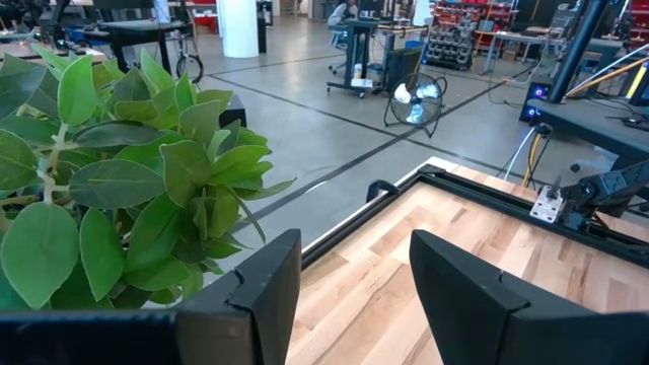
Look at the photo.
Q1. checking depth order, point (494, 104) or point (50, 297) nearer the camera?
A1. Point (50, 297)

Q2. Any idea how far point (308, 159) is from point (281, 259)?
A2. About 2.59 m

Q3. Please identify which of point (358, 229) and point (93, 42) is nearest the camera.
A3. Point (358, 229)

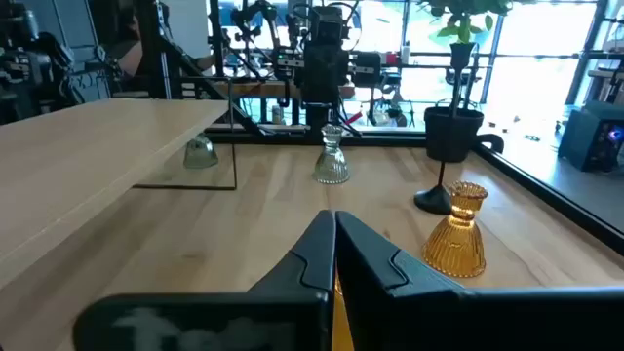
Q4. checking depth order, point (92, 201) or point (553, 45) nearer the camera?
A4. Point (92, 201)

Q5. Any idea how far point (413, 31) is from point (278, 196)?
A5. About 3.92 m

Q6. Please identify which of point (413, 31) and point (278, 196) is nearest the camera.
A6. Point (278, 196)

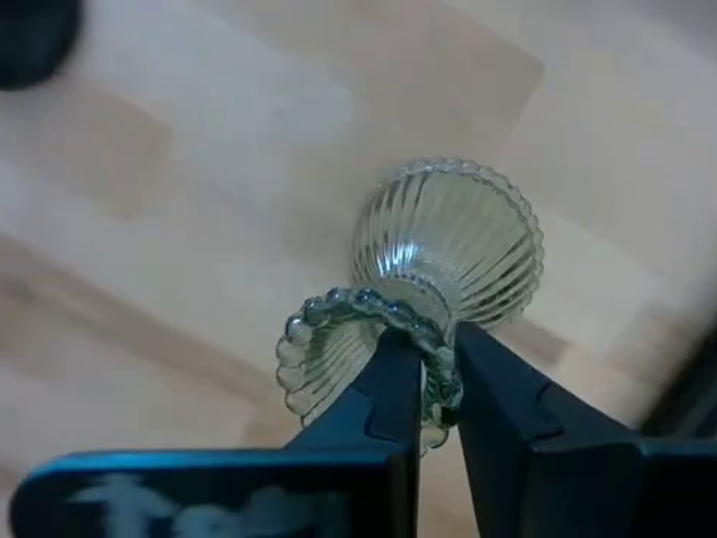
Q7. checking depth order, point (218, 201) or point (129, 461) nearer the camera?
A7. Point (129, 461)

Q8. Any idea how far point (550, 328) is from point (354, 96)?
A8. About 0.12 m

